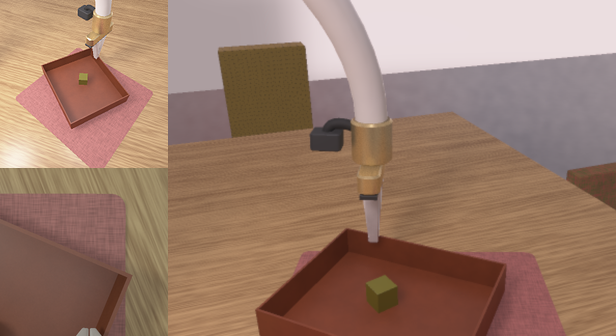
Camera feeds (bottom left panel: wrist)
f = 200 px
Give an estimate of the distance between the point at (x=130, y=272) and the tray seen at (x=14, y=298). (Unit: m) Round it. Tell me briefly.
Answer: Close to 0.11 m.
The point at (x=142, y=244) is how far from the point at (x=142, y=202) in m? Round it. Tell me briefly.
Answer: 0.04 m
How far off is the tray seen at (x=14, y=298) from whoever took this picture in m? Round it. Tell me briefly.
Answer: 0.17 m.
Give me the range from the camera to the point at (x=19, y=267). (Unit: m) Round it. Tell me briefly.
Answer: About 0.17 m.
If I'm looking through this camera, how far away is the point at (x=88, y=216) in m? Round it. Tell me briefly.
Answer: The point at (x=88, y=216) sits about 0.18 m away.
Please tell me the depth of the point at (x=130, y=272) as seen from the camera. (Unit: m) Round it. Tell me briefly.
Answer: Roughly 0.18 m.
